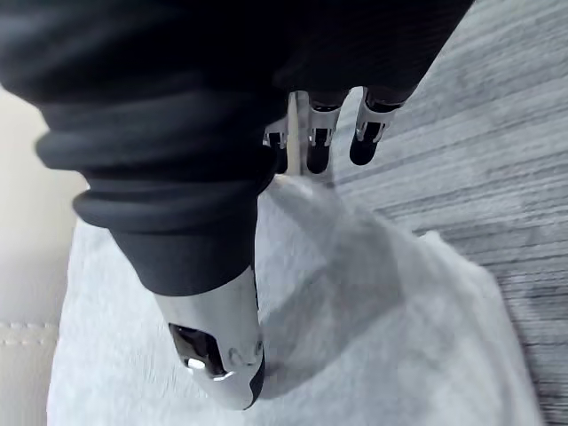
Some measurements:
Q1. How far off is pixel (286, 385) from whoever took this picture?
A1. 0.104 m

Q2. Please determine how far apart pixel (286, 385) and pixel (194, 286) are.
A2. 0.070 m

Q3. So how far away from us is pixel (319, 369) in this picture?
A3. 0.107 m

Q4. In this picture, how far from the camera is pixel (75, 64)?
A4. 0.037 m

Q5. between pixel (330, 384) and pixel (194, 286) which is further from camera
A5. pixel (330, 384)

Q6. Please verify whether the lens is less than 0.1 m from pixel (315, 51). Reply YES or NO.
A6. YES

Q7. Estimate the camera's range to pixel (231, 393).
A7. 0.077 m

